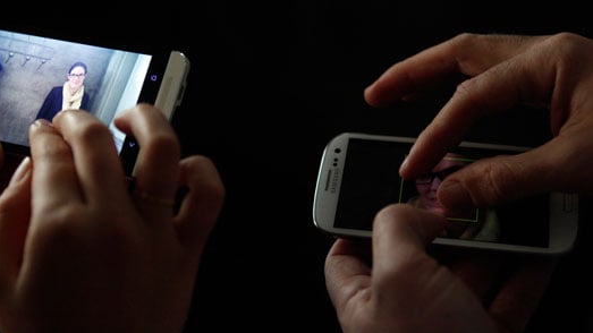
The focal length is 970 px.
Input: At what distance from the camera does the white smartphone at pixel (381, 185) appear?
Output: 49.3 cm.
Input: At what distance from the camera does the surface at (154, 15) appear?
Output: 58.4 cm.
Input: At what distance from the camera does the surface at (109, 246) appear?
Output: 34.6 cm.
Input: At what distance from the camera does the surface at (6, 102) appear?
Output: 50.9 cm.
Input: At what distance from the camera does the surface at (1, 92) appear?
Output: 51.2 cm.
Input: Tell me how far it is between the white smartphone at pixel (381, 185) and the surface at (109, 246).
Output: 19.0 cm.
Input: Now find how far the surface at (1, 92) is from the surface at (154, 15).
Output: 11.6 cm.
